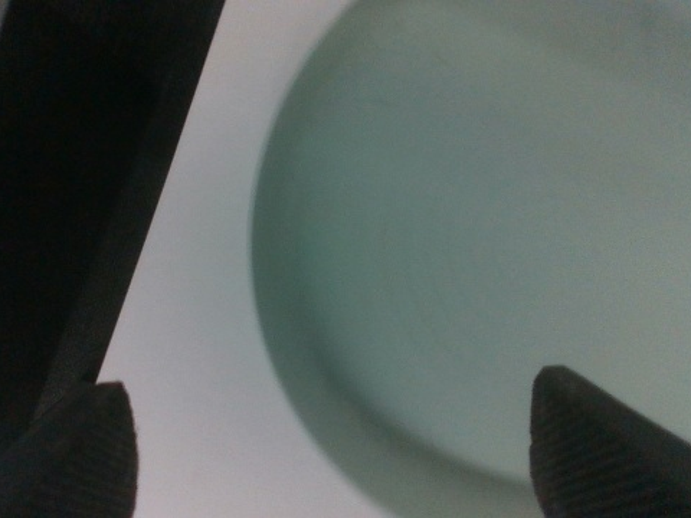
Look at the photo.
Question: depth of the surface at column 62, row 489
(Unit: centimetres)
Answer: 8.8

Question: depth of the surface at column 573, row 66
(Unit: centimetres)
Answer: 20.9

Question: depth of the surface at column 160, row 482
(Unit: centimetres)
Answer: 20.3

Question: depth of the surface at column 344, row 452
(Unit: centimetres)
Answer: 20.0

